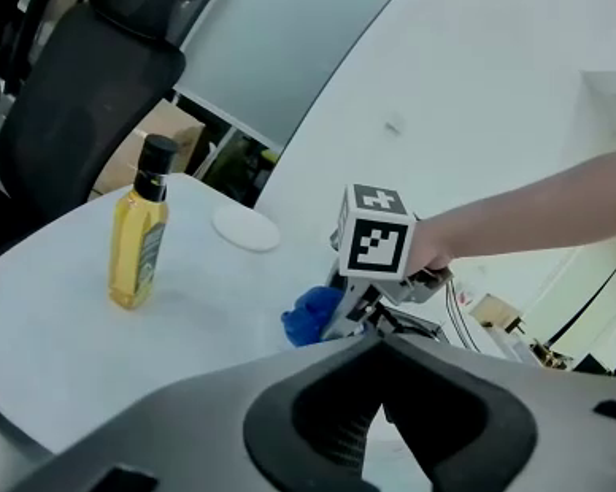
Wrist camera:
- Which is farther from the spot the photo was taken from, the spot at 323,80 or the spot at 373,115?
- The spot at 323,80.
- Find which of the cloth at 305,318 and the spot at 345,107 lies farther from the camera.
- The spot at 345,107.
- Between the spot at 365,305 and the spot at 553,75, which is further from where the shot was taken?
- The spot at 553,75.
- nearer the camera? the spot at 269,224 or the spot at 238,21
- The spot at 269,224.
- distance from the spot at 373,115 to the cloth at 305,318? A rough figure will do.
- 102 centimeters.
